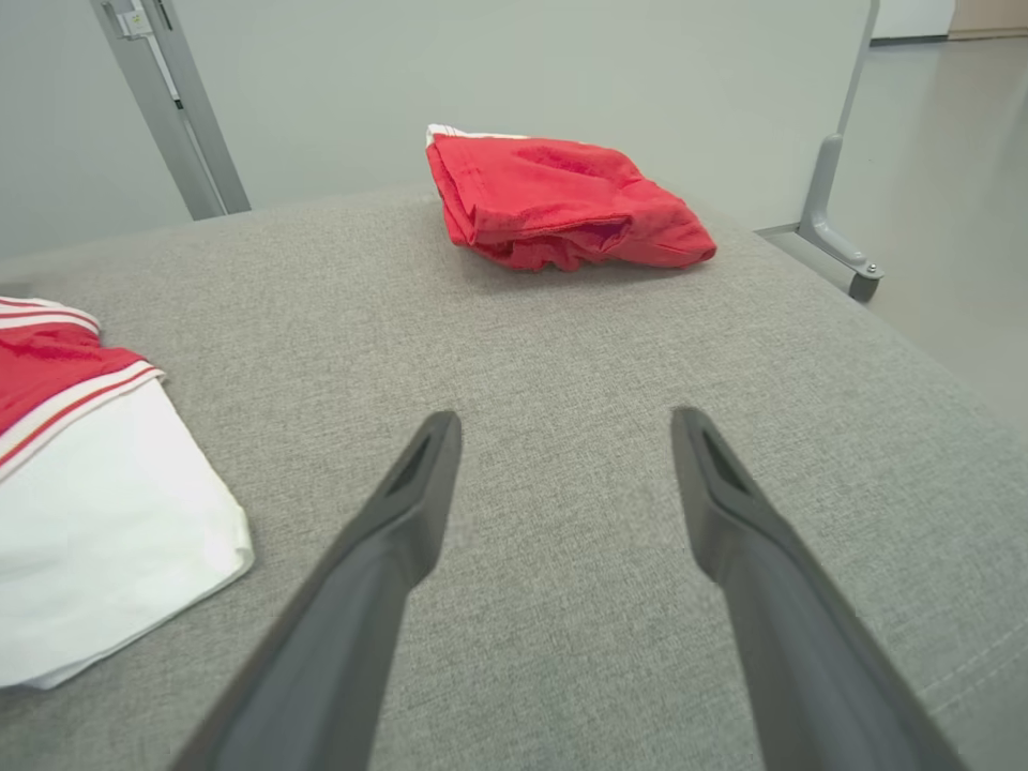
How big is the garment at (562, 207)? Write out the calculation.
Real size ~ 15.5 cm
Opposite edges: (439, 192), (702, 225)
Apparent size = sqrt((702 - 439)**2 + (225 - 192)**2) = 265 px
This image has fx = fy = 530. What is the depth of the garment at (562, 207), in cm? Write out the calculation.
Distance from the camera = focal length * real size / apparent size = 530 * 15.5 / 265 = 31.0 cm
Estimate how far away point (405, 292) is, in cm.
29.5
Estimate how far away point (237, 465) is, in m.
0.207
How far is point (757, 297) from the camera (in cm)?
30.2
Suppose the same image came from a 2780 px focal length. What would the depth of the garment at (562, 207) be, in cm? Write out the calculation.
Distance from the camera = focal length * real size / apparent size = 2780 * 15.5 / 265 = 162.6 cm
